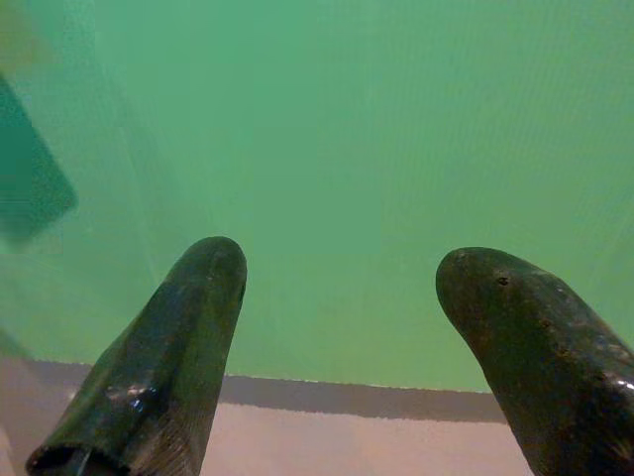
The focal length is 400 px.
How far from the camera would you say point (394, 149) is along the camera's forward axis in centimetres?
18.7

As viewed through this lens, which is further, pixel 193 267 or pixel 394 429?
pixel 394 429

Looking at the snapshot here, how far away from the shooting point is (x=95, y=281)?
25.0 centimetres

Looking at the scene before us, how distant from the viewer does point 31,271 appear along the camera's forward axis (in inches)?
9.87

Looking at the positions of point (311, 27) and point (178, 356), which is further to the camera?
point (311, 27)

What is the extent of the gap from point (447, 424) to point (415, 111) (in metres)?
0.249

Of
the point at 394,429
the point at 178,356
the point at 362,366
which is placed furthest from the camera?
the point at 394,429

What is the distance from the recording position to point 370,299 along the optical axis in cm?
23.6

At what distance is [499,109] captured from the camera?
17.3cm

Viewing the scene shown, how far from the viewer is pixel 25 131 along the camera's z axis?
0.654 ft

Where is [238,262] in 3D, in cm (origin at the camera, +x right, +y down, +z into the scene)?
(-1.9, 0.7, 9.8)

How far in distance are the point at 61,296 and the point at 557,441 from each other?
0.930ft

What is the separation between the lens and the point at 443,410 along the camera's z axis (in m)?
0.297

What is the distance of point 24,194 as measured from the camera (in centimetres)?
22.0

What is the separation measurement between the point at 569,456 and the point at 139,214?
0.699 feet

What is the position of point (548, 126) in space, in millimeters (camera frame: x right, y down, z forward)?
(101, -47, 174)

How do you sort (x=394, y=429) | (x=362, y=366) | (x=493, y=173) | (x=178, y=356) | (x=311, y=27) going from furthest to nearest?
1. (x=394, y=429)
2. (x=362, y=366)
3. (x=493, y=173)
4. (x=311, y=27)
5. (x=178, y=356)

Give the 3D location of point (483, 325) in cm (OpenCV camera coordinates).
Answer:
(3.4, 1.9, 8.2)

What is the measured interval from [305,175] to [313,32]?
6.4 centimetres

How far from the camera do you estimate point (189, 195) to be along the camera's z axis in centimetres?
21.0

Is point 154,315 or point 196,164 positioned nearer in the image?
point 154,315

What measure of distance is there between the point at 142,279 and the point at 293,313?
0.311ft

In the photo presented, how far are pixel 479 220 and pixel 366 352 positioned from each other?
11.5 centimetres
